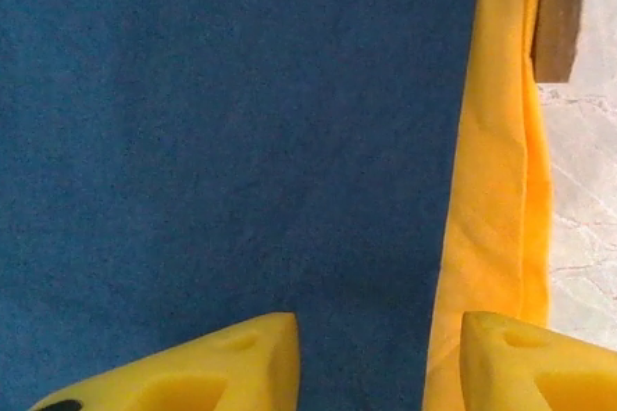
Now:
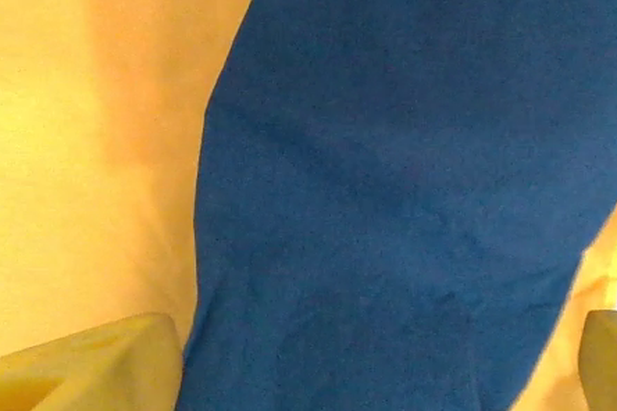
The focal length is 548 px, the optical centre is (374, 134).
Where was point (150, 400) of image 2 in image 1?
on the gripper
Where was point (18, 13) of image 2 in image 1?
out of view
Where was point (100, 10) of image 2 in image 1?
out of view
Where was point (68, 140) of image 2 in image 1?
out of view
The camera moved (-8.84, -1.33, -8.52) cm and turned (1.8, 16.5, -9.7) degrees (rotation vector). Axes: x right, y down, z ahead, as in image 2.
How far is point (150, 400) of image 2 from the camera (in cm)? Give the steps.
In image 1: it moves with the camera, so can't triangulate
Estimated depth ≈ 8.2 cm
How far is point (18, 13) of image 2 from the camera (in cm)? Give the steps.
In image 1: out of view, so can't triangulate
Estimated depth ≈ 12.1 cm
